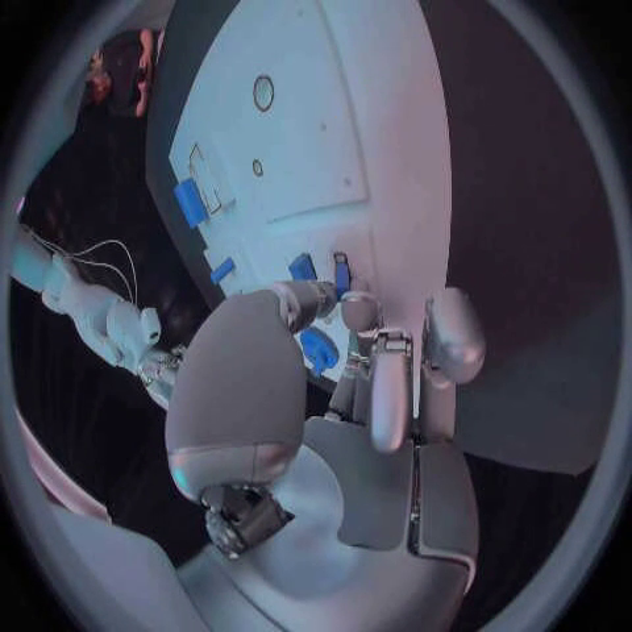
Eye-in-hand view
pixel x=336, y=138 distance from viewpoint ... 9 centimetres
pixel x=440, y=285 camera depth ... 11 centimetres
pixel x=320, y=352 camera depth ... 23 centimetres
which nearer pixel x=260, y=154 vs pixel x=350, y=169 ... pixel x=350, y=169
